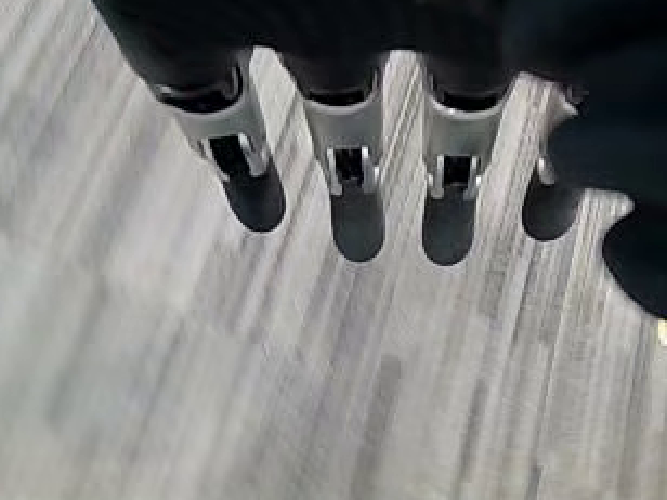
extra depth of the spot at pixel (x=85, y=444) over the spot at pixel (x=308, y=96):
417 millimeters
extra depth of the spot at pixel (x=568, y=323) over the spot at pixel (x=48, y=273):
243 millimeters
extra depth of the spot at pixel (x=390, y=366) over the spot at pixel (x=126, y=340):
104 millimeters
camera-to-spot at pixel (x=286, y=297) distance:
661 millimeters
